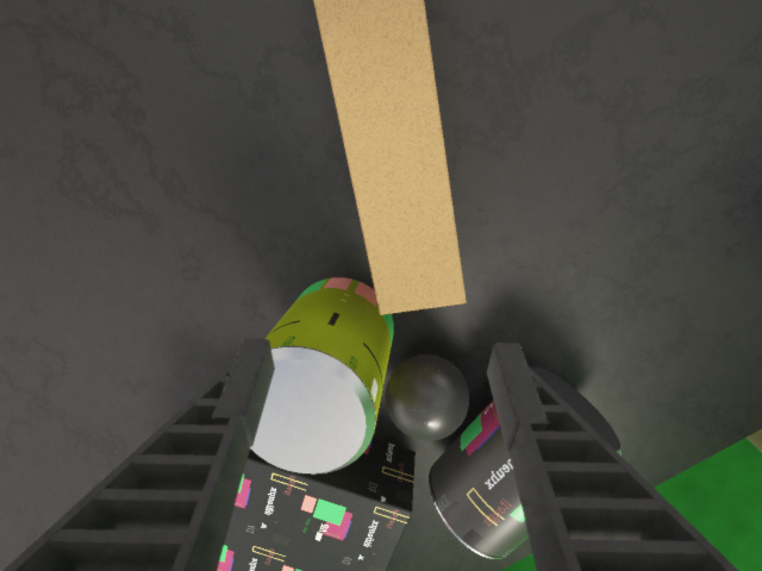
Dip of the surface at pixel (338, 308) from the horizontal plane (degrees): 90
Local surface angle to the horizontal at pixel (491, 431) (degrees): 72
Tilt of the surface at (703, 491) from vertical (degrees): 0
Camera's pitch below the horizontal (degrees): 69
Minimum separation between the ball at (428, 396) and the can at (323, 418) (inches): 0.3
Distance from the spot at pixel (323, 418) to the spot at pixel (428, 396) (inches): 3.2
